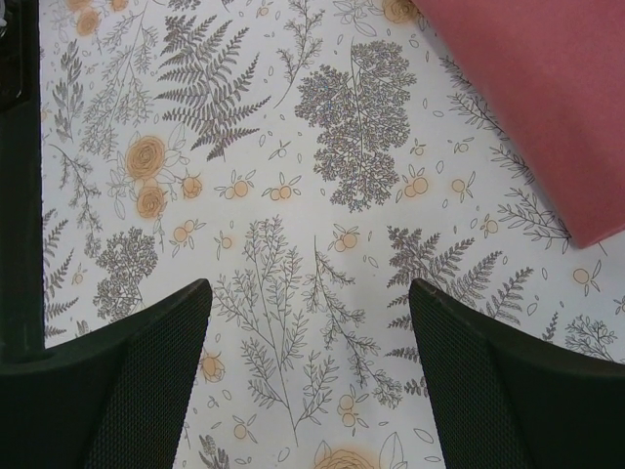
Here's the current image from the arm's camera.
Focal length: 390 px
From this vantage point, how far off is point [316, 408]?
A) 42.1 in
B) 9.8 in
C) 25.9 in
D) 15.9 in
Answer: B
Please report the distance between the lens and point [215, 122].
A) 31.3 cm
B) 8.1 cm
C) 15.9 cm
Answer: A
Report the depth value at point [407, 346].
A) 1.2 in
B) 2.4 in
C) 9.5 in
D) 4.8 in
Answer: C
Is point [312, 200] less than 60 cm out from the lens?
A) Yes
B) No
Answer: A
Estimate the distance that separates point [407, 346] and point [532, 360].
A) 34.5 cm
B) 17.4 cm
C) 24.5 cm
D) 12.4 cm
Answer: B
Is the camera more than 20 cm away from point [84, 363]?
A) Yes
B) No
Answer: B
